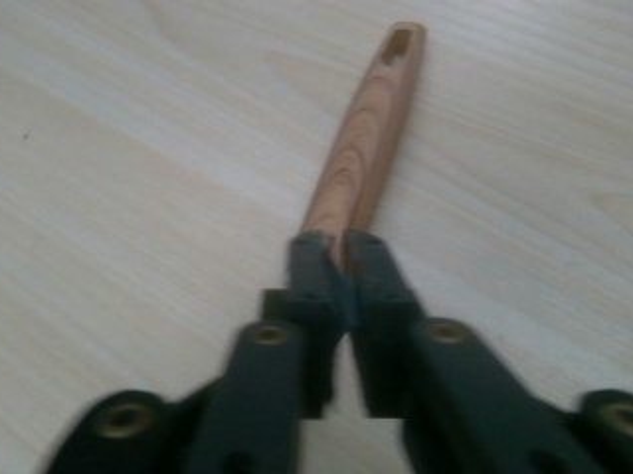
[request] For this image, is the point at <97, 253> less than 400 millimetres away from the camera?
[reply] yes
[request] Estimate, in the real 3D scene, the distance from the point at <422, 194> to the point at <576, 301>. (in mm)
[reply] 64
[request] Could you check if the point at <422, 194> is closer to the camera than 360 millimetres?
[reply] yes
